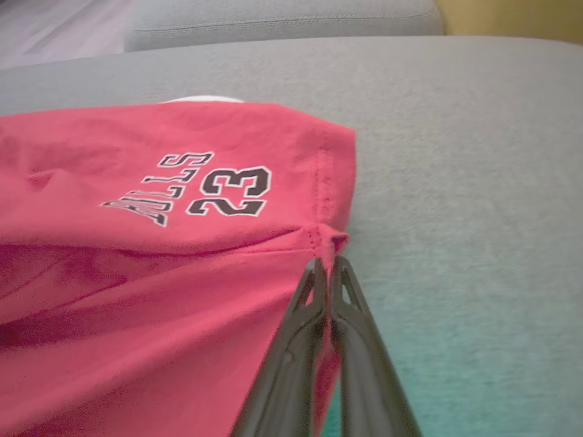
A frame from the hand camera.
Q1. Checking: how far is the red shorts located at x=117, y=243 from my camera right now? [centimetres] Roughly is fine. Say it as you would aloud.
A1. twelve centimetres

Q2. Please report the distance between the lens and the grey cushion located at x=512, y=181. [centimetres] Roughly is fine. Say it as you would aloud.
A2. sixteen centimetres

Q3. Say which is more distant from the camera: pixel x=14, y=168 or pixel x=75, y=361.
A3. pixel x=14, y=168

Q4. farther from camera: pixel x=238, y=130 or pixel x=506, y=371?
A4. pixel x=238, y=130

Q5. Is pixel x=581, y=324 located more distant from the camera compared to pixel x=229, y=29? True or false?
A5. false

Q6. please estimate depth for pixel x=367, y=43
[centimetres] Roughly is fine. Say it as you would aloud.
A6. thirty centimetres

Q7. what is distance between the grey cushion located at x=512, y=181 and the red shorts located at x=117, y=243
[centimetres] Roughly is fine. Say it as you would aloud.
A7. twenty centimetres

